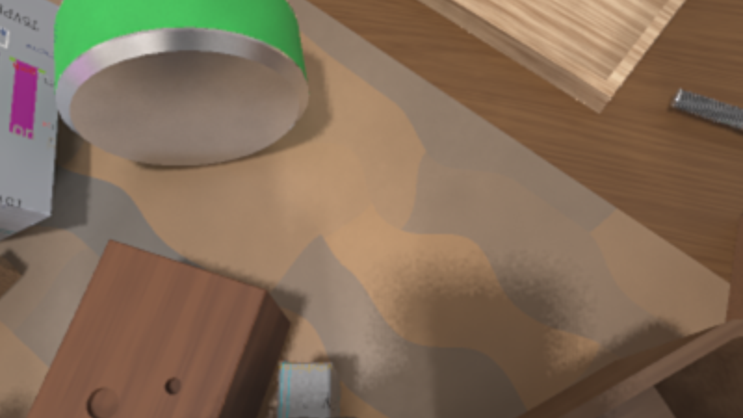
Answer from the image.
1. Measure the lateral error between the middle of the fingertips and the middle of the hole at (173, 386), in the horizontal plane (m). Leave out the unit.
0.05
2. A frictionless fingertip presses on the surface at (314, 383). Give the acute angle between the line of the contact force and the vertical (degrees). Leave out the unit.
0
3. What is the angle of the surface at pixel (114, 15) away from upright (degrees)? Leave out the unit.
77
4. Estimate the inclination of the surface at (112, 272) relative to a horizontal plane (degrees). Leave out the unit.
0
